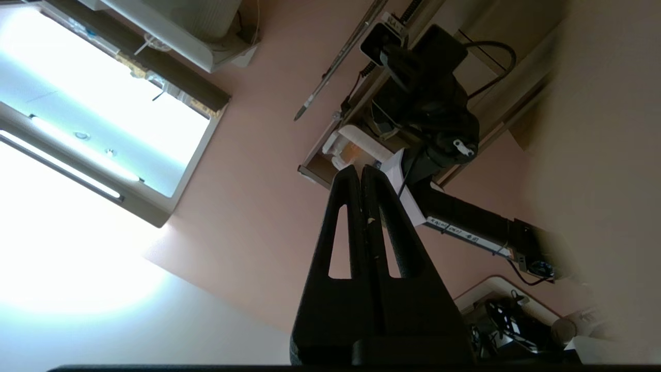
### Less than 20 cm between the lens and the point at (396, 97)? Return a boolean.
false

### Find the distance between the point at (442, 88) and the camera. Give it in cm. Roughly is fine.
39 cm

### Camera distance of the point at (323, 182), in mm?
1564 mm

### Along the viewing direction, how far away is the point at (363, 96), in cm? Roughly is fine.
125 cm

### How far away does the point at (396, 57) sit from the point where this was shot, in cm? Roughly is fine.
36 cm

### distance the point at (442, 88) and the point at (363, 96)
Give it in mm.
885 mm

